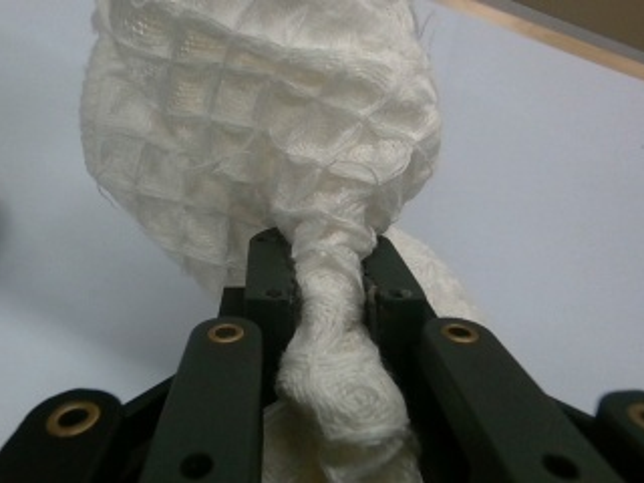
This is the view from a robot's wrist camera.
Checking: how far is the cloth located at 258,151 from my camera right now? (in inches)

3.6

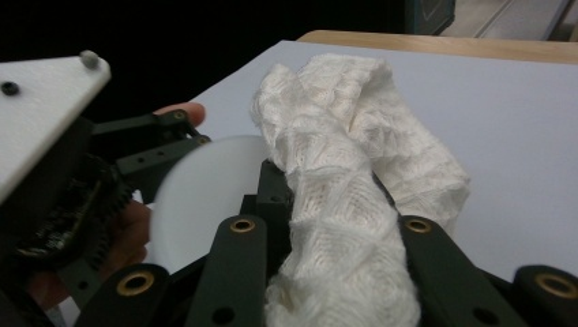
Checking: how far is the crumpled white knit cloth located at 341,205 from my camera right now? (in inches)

2.9

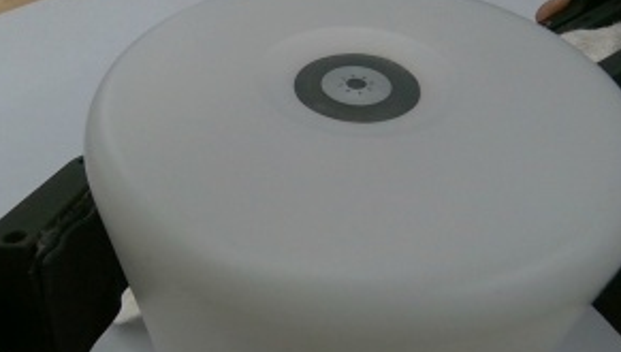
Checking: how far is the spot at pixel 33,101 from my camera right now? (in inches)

10.5

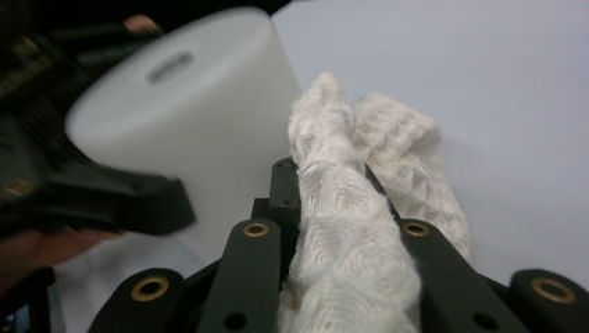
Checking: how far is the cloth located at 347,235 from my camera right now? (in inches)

2.6

